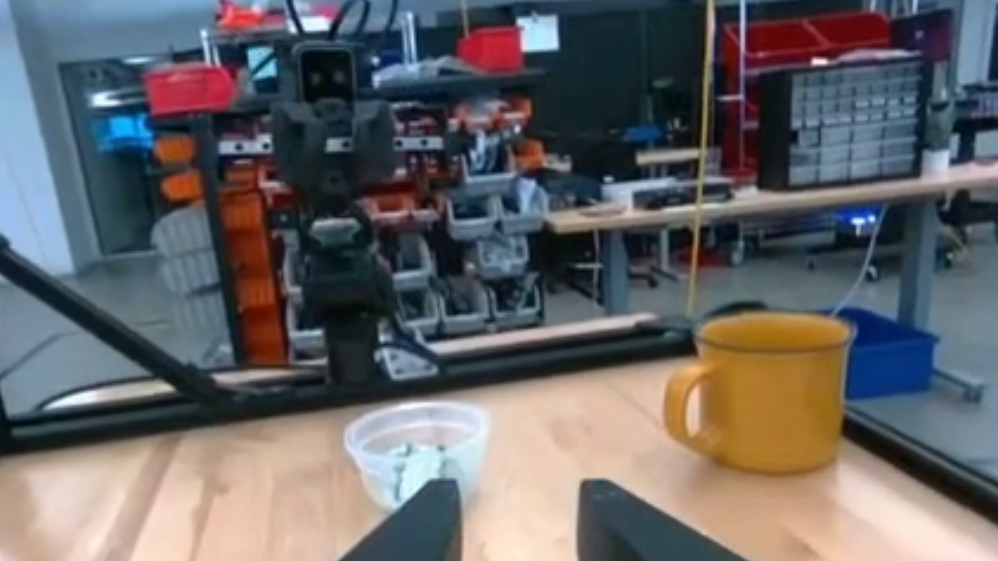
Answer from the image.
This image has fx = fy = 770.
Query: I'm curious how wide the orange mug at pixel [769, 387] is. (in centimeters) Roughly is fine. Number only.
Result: 12
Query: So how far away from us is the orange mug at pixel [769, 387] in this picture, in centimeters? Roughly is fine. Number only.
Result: 52
